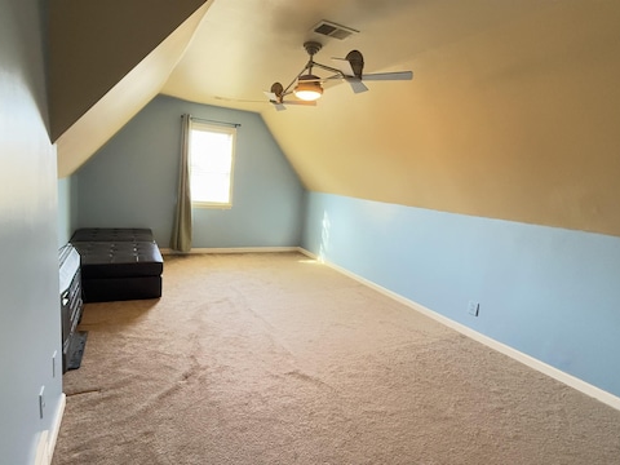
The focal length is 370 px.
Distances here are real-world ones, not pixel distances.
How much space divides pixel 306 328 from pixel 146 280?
5.49 ft

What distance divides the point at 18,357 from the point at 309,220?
17.7 feet

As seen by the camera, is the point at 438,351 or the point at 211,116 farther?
the point at 211,116

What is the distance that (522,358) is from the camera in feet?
10.4

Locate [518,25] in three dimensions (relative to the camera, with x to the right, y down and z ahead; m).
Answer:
(1.10, -1.11, 2.09)

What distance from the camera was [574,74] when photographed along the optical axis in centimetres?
215

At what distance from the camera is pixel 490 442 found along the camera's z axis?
2.09m

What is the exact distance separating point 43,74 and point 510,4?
85.6 inches

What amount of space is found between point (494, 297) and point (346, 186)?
2408 mm

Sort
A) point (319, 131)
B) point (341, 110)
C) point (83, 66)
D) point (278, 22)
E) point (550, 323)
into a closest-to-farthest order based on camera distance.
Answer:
point (83, 66) → point (278, 22) → point (550, 323) → point (341, 110) → point (319, 131)

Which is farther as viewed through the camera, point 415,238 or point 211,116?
point 211,116

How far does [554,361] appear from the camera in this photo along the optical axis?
2.99m

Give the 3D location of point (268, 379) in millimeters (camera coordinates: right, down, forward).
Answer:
(-286, 974, 2417)

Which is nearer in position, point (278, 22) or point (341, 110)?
point (278, 22)

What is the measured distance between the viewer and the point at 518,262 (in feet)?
10.8

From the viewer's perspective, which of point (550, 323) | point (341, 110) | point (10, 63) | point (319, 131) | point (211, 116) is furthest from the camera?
point (211, 116)

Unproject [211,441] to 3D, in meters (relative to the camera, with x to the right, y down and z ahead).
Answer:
(-0.50, 1.05, 1.80)

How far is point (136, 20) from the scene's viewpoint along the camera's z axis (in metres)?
1.47

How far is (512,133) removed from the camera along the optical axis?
2729 mm

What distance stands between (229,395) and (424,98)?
263cm

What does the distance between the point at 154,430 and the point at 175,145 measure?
4388mm

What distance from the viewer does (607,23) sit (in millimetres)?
1839

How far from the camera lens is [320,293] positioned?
436 cm
